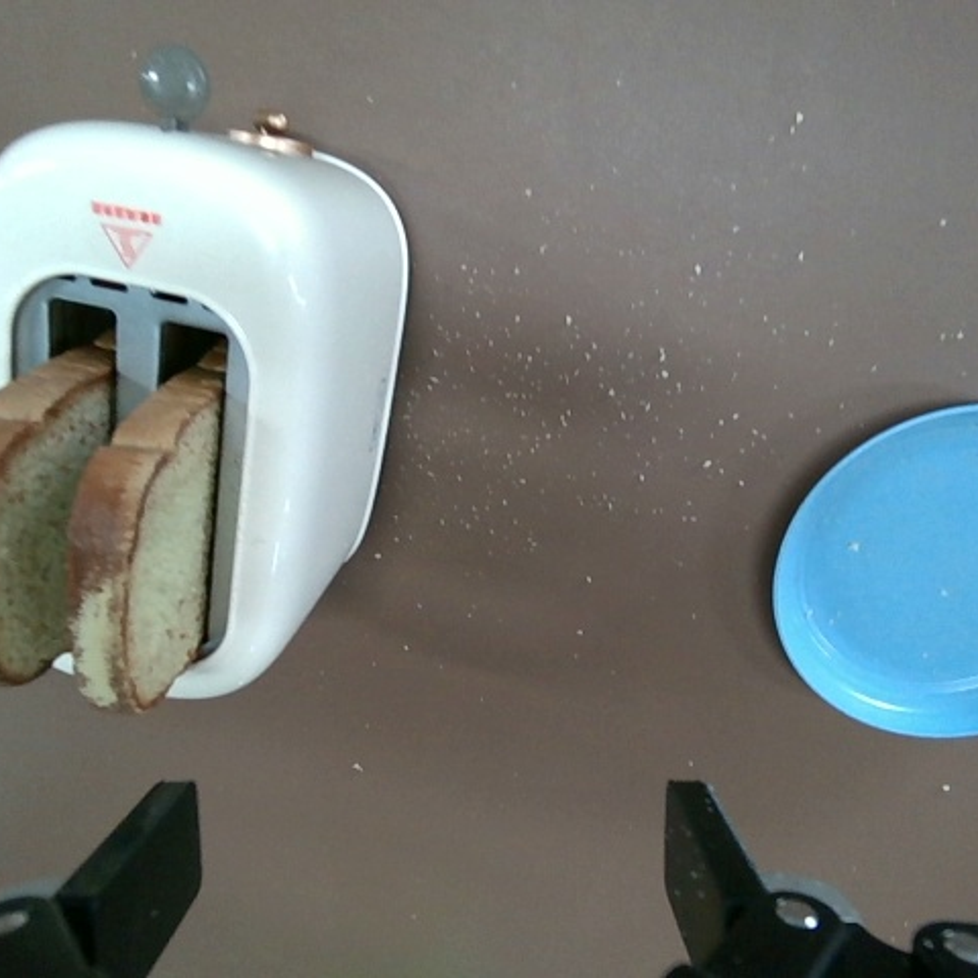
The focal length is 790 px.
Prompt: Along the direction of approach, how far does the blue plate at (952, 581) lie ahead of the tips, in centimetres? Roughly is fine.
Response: Roughly 28 cm ahead of the tips.

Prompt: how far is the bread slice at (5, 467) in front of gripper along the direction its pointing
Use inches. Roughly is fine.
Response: Looks like 3 in.

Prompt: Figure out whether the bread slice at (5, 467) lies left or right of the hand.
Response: Going by the photo, left.

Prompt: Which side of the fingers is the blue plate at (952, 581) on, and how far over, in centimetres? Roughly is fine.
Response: Looks like 27 cm to the right.

